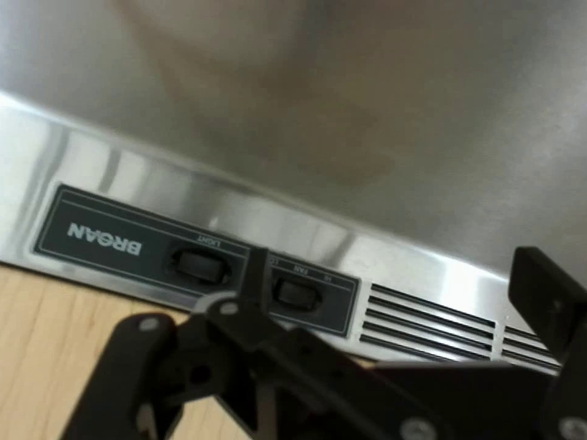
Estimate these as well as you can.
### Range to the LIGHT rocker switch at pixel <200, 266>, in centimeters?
That's 20.2 centimeters.

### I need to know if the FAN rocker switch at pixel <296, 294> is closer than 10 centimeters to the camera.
no

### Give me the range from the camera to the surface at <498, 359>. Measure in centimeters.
It's roughly 24.8 centimeters from the lens.

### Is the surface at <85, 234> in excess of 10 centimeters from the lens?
yes

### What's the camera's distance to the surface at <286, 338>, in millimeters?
The depth is 96 millimeters.

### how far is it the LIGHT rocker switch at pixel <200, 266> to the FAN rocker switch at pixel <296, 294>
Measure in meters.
Estimated: 0.046 meters.

